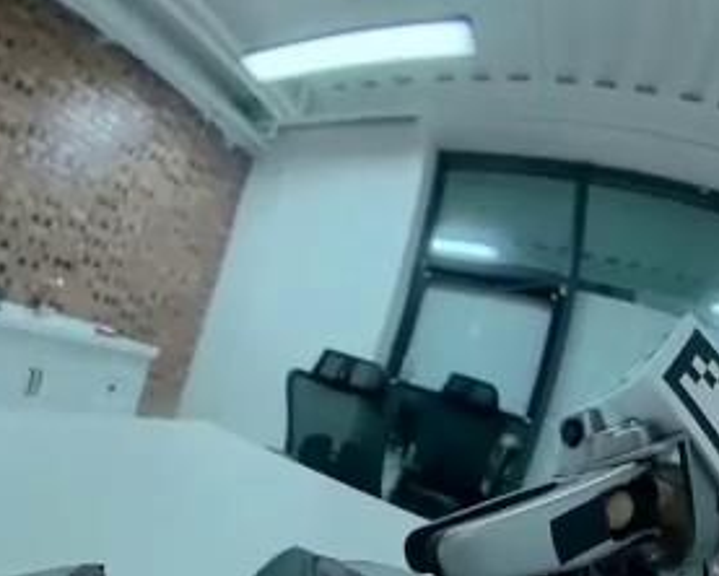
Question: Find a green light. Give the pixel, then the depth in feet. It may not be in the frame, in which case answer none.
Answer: none

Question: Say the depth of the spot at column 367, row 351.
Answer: around 7.8 feet

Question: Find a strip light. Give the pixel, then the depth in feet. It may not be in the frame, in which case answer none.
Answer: column 354, row 50, 6.4 feet

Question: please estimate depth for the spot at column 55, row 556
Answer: around 0.5 feet

